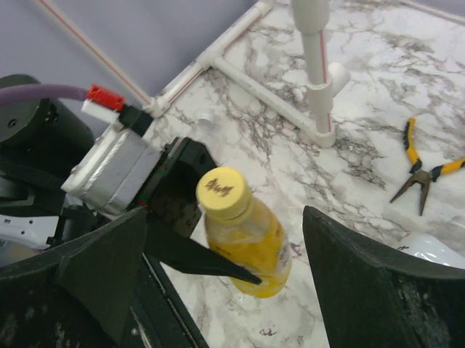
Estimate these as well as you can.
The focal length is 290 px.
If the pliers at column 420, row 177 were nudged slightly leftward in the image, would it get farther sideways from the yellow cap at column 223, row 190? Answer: no
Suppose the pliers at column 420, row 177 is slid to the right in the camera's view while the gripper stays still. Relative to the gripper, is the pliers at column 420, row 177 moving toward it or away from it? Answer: away from it
